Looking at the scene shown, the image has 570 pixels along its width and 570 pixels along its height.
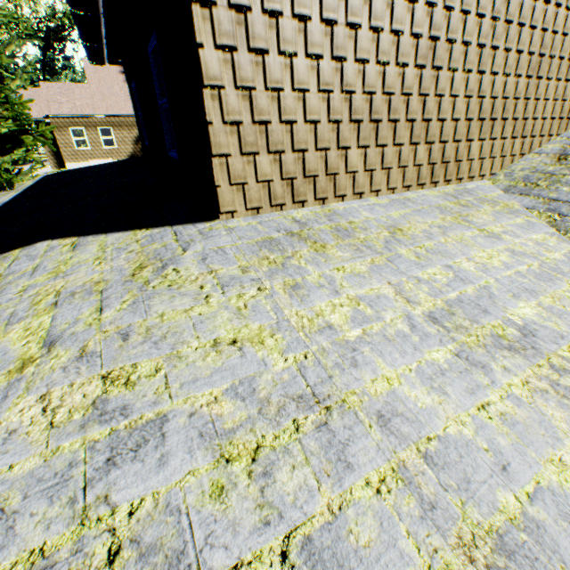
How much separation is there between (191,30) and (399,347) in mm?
3189

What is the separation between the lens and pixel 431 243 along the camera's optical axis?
3199 mm

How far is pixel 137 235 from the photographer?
3375 mm

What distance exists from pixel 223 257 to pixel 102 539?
2014mm

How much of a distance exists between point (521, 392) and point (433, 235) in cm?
202

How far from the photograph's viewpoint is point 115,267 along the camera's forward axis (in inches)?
108

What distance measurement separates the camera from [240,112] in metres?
2.86

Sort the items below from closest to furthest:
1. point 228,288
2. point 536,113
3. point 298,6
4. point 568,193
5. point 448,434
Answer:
point 448,434 < point 228,288 < point 298,6 < point 568,193 < point 536,113

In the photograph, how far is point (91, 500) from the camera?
3.99 feet

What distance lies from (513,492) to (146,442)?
1.78m

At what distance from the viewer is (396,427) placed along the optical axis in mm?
1553

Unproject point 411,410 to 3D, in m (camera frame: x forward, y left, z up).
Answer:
(1.64, -0.73, -0.72)

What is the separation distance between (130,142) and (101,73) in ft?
21.4

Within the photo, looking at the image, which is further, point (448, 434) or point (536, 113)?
point (536, 113)

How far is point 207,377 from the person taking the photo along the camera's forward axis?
1.71m

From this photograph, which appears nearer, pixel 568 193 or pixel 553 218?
pixel 553 218

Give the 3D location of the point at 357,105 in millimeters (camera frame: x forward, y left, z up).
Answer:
(3428, -873, 2158)

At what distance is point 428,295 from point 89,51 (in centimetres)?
1116

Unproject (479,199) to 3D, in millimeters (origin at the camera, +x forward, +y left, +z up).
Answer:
(4398, -3003, 1313)

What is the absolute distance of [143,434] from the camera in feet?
4.71

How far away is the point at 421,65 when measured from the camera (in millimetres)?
3605

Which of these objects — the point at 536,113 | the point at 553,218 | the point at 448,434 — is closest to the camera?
the point at 448,434
